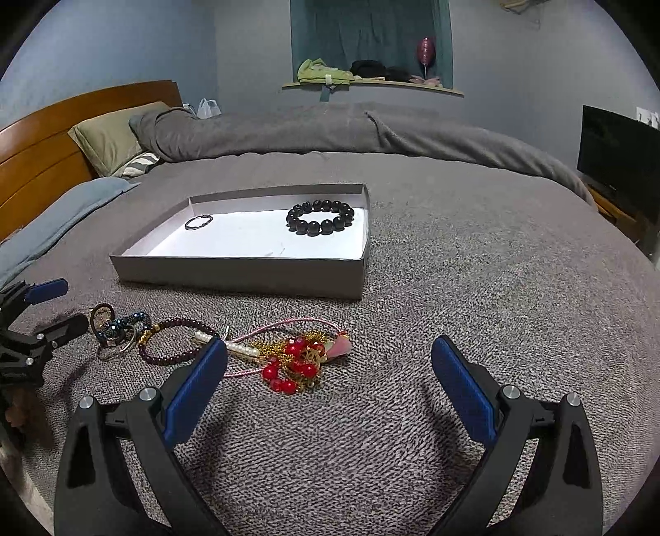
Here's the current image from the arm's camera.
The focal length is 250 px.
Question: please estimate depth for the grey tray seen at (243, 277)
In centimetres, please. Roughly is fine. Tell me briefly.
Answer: About 20 centimeters from the camera.

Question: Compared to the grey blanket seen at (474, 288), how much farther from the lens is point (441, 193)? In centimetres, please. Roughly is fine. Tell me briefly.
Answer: 20 centimeters, approximately.

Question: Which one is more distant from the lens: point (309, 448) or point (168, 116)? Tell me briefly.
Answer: It would be point (168, 116).

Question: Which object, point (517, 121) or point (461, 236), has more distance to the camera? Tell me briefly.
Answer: Probably point (517, 121).

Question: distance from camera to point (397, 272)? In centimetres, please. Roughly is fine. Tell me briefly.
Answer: Maybe 22 centimeters.

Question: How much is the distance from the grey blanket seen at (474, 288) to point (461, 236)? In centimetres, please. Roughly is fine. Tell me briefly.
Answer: Straight line: 10 centimeters.

